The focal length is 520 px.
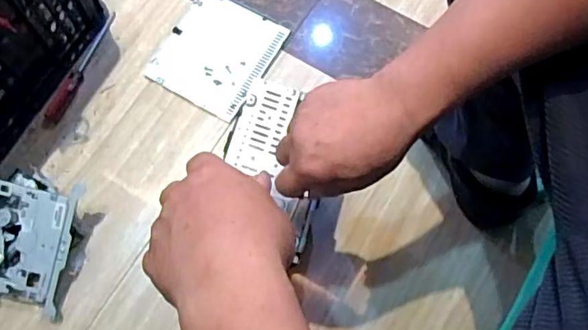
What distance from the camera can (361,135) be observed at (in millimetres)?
387

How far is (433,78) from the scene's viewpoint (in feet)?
1.218

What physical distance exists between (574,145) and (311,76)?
1.497ft

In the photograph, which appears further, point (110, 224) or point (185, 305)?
point (110, 224)

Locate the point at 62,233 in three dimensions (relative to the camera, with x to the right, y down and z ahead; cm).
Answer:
(-30.1, 8.9, 65.7)

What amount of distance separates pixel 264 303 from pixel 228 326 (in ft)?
0.063

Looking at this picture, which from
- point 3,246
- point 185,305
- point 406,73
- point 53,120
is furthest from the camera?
point 53,120

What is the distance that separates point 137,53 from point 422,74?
54.9cm

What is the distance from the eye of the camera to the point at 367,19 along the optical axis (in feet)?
2.720

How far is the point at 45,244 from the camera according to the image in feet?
2.153

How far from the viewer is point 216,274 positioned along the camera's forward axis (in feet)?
0.805

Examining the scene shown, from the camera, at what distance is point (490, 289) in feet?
2.304

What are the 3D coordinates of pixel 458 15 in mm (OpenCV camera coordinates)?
(113, -104, 373)

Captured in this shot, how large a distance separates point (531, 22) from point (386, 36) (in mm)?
482

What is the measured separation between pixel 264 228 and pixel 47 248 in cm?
49.9

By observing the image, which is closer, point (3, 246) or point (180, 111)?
point (3, 246)

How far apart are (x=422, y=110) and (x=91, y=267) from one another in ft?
1.701

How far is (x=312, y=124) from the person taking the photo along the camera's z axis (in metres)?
0.398

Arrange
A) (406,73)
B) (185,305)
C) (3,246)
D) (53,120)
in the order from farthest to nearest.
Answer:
(53,120), (3,246), (406,73), (185,305)

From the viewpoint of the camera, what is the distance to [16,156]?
722 millimetres

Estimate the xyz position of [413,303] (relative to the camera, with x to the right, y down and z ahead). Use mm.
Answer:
(156, 182, 695)

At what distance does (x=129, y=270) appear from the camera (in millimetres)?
698

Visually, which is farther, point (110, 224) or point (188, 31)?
point (188, 31)
